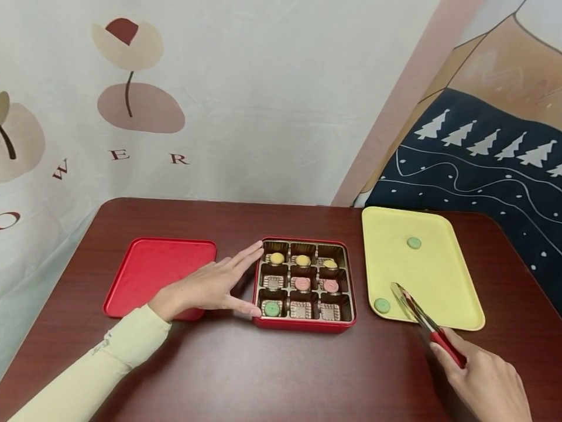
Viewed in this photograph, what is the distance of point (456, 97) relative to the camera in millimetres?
504

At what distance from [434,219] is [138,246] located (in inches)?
27.63

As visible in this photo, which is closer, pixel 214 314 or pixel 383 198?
pixel 214 314

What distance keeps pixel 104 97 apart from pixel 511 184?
2.801 feet

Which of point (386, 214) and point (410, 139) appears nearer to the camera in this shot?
point (410, 139)

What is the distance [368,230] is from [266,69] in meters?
0.45

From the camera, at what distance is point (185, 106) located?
47.4 centimetres

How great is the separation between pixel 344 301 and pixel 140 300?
38.5 cm

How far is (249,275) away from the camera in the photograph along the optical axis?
1.904ft

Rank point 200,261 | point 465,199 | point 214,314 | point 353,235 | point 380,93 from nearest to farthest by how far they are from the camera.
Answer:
point 380,93 < point 214,314 < point 200,261 < point 353,235 < point 465,199

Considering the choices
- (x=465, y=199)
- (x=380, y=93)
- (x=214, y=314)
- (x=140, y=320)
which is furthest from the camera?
(x=465, y=199)

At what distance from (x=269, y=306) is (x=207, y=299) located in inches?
5.34

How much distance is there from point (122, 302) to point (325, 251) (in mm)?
415

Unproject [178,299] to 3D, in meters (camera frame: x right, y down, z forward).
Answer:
(-0.151, 0.145, 0.401)

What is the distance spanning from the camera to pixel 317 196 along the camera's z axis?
2.271 feet

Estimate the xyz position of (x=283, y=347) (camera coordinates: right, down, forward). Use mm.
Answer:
(3, 267, 487)

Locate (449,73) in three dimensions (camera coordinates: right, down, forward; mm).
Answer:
(282, -255, 471)

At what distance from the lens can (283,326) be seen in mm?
485

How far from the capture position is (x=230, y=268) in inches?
19.09

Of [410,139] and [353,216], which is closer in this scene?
[410,139]

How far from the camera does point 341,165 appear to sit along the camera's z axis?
60.5cm

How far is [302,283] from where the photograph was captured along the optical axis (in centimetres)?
55.5

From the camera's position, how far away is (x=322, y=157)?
0.58m
